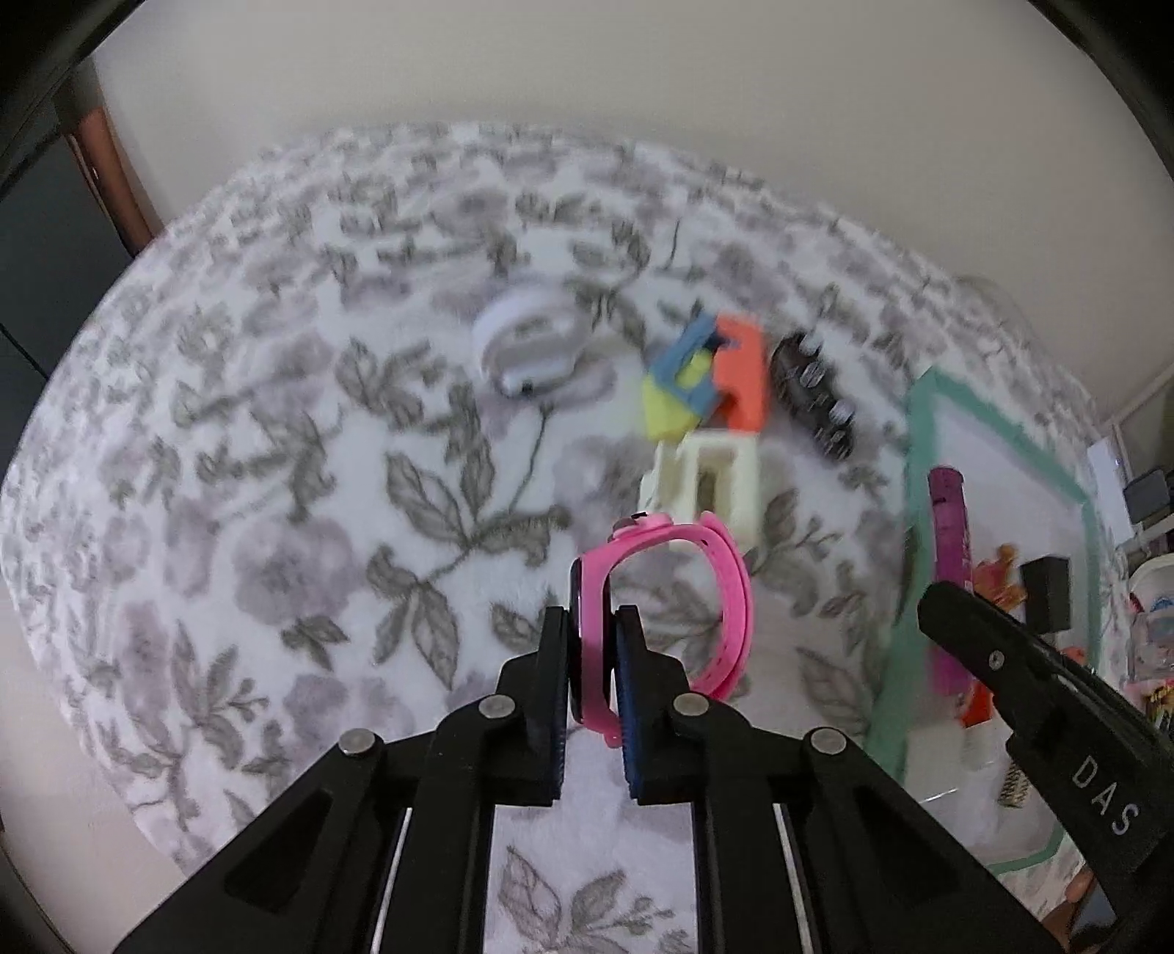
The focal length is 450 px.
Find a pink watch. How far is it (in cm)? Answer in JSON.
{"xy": [642, 531], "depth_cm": 12.7}
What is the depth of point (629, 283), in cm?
26.0
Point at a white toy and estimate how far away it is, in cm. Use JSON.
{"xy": [532, 336], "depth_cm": 22.3}
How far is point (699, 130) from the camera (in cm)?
33.9
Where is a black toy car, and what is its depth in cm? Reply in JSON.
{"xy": [800, 376], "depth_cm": 21.0}
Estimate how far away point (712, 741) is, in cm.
6.8
